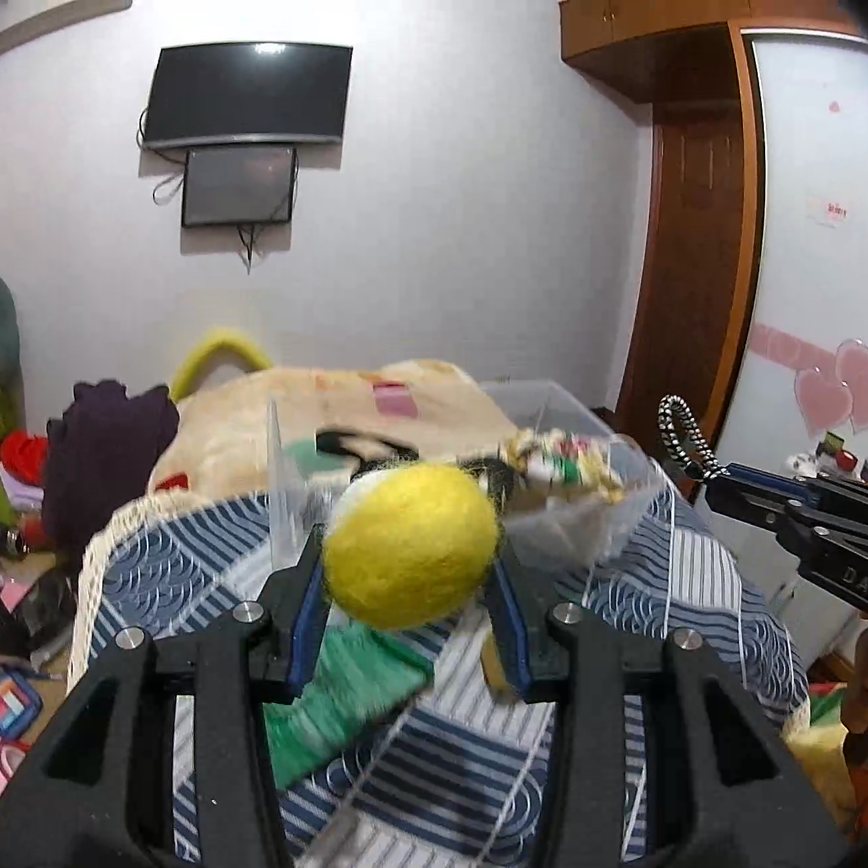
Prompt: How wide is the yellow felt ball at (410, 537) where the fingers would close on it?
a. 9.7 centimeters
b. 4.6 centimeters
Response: b.

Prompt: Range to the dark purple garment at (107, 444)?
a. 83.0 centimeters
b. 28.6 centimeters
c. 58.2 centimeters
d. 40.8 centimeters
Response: c.

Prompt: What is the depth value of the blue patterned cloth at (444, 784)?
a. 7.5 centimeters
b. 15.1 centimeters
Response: b.

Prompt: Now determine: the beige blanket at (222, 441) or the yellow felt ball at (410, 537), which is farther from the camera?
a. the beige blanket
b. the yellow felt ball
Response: a.

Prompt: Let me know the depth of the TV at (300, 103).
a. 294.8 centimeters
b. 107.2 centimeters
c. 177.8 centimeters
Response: b.

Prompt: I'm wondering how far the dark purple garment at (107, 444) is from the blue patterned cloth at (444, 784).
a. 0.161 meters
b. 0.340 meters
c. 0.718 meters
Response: c.

